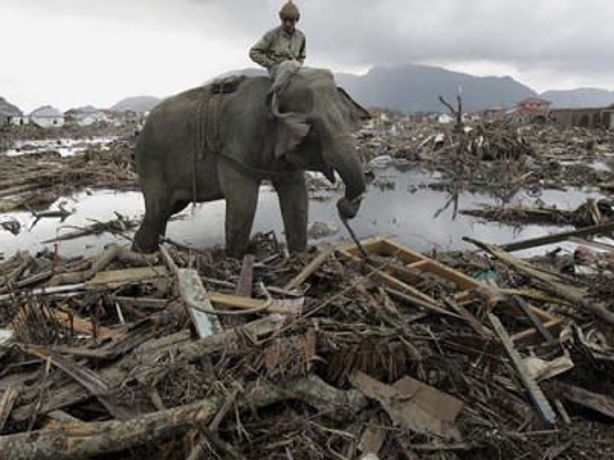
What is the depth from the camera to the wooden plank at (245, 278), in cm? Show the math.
Edges: (250, 254), (242, 296)
Real size across the line of sight: about 37.3 cm
Apparent size = sqrt((250 - 242)^2 + (296 - 254)^2) = 43 px
Focal length: about 470 px
Depth = focal length * real size / apparent size = 470 * 37.3 / 43 = 407.7 cm
